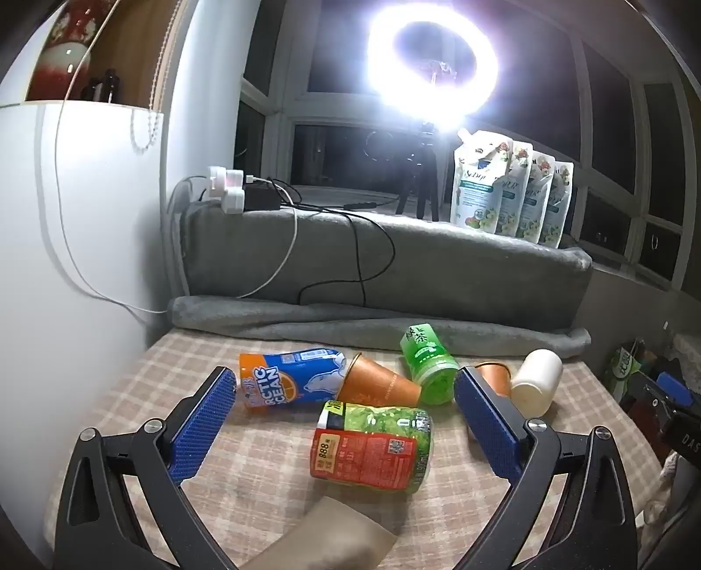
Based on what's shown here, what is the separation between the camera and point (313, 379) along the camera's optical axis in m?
0.283

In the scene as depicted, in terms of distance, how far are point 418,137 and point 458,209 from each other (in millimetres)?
173

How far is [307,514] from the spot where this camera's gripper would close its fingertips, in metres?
0.170

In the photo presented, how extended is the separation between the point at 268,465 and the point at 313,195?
3.530ft

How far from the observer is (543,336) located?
40.3 cm

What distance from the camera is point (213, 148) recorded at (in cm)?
52.8

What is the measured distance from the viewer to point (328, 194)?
1.128 m

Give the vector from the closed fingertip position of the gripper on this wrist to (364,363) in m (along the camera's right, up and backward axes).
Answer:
(0.022, -0.045, -0.160)

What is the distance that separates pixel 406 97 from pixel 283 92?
2.595 ft

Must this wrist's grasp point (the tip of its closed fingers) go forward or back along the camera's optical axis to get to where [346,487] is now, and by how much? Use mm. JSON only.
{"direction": "forward", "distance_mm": 76}

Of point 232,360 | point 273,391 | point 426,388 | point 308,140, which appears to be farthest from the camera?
point 308,140

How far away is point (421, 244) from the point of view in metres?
0.406

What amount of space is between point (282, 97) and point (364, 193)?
0.574 meters

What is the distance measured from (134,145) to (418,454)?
1.801 ft

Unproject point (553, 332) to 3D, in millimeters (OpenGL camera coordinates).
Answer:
(444, -88, -444)

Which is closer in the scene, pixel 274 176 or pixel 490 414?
pixel 490 414

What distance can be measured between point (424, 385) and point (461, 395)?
222 millimetres

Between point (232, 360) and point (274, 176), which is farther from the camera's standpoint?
point (274, 176)

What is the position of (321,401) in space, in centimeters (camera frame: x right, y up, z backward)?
(-2.9, -13.7, -31.4)

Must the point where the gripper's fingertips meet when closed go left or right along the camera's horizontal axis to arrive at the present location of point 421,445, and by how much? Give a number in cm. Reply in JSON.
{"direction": "right", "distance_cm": 5.9}

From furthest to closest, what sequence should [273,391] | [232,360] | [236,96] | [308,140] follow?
1. [308,140]
2. [236,96]
3. [232,360]
4. [273,391]

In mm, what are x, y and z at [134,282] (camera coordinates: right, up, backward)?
(-364, 15, -361)

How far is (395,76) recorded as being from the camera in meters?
0.375

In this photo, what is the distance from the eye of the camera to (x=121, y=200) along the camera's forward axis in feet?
0.972

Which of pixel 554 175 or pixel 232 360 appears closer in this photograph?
pixel 232 360

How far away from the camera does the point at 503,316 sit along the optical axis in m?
0.445

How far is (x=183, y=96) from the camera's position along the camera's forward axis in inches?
13.85
